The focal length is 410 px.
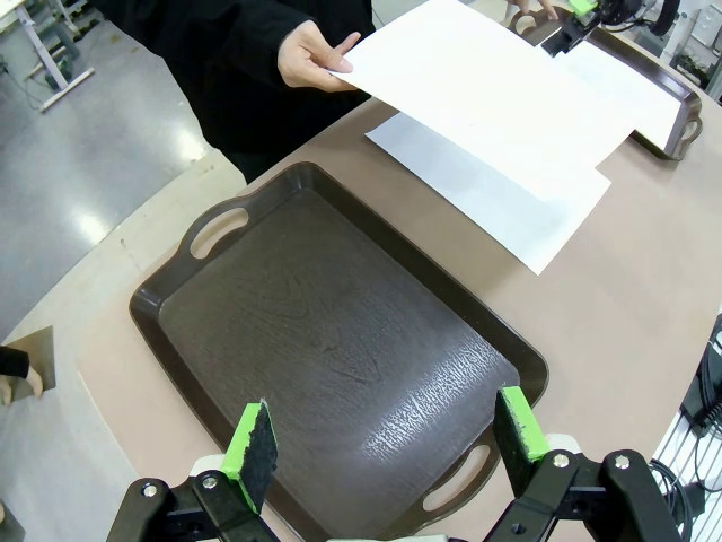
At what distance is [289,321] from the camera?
0.408m

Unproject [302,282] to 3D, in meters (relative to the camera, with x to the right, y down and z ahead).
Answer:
(-0.069, -0.010, 0.425)

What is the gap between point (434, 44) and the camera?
1.305ft

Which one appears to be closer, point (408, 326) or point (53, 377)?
point (408, 326)

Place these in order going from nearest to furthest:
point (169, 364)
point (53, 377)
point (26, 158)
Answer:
point (169, 364) < point (53, 377) < point (26, 158)

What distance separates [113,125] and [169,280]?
2078 mm

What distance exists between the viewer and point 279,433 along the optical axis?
0.363 m

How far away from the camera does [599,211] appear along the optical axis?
0.464m

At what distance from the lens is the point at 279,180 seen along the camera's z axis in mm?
467

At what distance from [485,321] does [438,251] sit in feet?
0.323

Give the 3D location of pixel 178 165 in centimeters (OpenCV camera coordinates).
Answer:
(-87.5, -58.3, 168.0)

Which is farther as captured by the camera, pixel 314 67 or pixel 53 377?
pixel 53 377

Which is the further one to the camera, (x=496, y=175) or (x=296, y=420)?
(x=496, y=175)

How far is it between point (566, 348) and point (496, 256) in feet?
0.418

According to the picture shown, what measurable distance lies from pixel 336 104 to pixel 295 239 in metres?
0.364

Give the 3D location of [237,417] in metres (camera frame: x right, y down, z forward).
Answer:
(-0.128, 0.122, 0.370)

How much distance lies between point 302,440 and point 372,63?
392 millimetres

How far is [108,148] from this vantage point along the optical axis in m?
1.773

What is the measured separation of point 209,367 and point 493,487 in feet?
0.995

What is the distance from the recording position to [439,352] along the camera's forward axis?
389mm

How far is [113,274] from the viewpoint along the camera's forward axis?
4.839ft

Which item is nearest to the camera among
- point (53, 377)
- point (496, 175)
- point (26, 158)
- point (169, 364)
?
point (169, 364)

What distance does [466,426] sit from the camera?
360 millimetres
